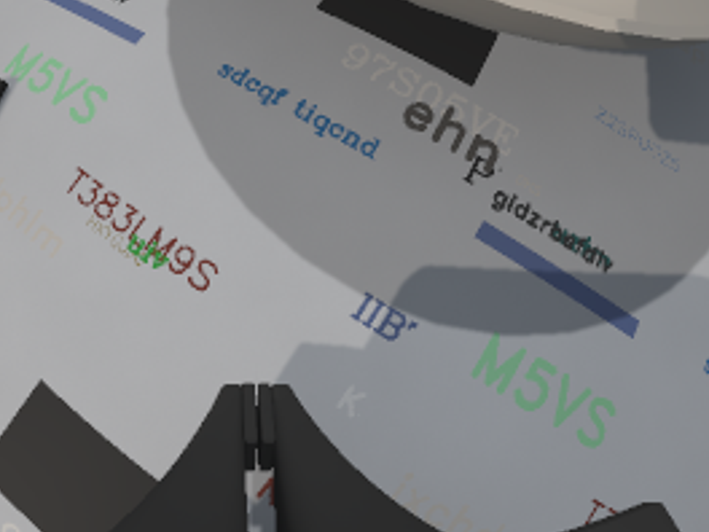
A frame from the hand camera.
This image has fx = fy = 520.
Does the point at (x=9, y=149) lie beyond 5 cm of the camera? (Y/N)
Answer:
Y
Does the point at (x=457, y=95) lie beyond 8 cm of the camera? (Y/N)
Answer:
Y
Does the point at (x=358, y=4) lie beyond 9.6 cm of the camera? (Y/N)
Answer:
Y
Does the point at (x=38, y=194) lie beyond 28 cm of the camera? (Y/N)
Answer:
N
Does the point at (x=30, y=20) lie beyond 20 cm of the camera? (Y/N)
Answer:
N
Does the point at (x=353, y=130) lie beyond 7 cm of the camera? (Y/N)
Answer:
Y
